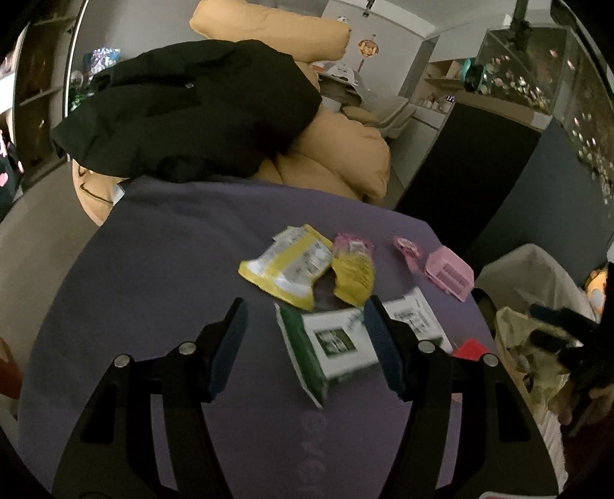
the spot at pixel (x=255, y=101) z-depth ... 16.8 inches
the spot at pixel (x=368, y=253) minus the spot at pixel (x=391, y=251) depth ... -2.4 inches
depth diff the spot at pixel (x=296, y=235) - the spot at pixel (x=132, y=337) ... 4.8 inches
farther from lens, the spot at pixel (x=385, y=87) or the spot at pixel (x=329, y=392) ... The spot at pixel (x=385, y=87)
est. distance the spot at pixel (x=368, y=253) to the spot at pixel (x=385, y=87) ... 167.3 inches
